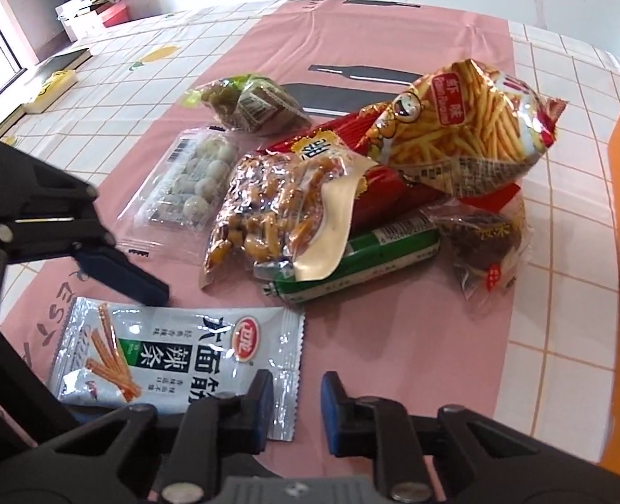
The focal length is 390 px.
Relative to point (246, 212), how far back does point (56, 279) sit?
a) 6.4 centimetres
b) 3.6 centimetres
b
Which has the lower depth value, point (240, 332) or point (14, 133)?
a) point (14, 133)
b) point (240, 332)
b
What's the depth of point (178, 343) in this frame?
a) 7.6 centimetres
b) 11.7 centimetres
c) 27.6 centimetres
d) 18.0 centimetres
d
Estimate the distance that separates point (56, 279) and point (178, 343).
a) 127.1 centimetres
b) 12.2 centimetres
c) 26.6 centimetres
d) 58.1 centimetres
b
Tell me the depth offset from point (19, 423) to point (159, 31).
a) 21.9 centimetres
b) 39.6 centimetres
b
